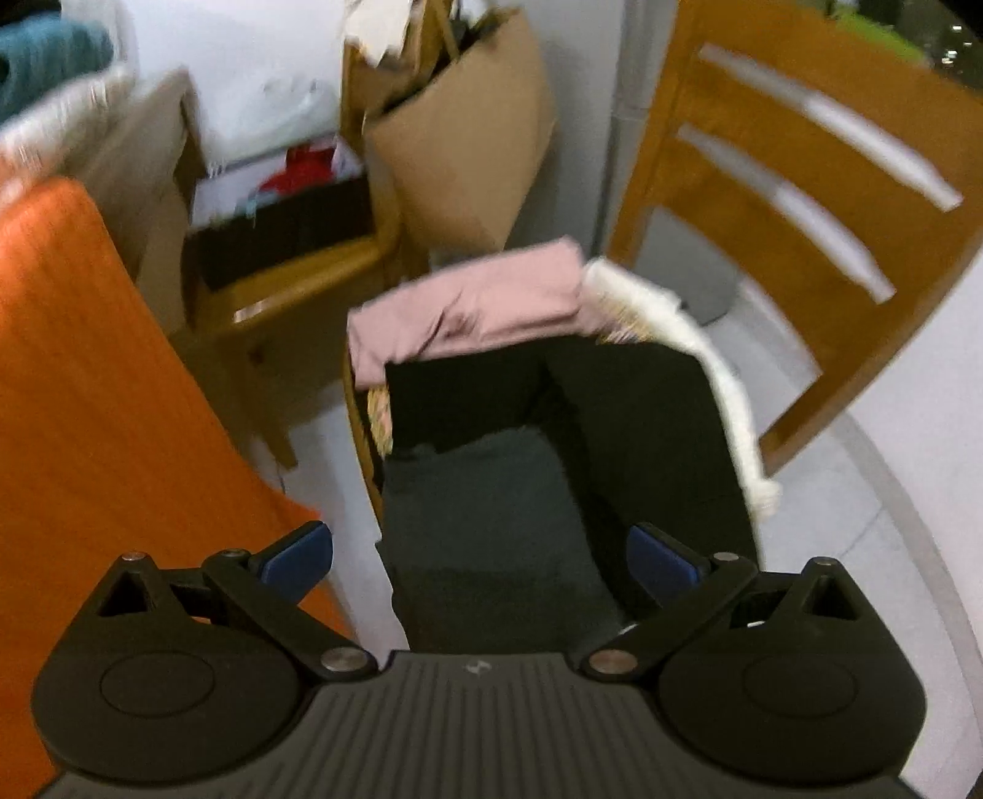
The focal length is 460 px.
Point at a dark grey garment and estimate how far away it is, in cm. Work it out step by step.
Pixel: (483, 547)
Edges: (391, 579), (584, 531)
Size in pixels = √((584 − 391)² + (579 − 531)²) = 199 px
Actual size ≈ 15.2 cm
Depth = focal length × actual size / size in pixels = 460 × 15.2 / 199 = 35.1 cm
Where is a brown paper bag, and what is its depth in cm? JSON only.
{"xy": [462, 148], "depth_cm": 49.0}
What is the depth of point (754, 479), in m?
0.394
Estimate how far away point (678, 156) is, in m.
0.449
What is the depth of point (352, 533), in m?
0.865
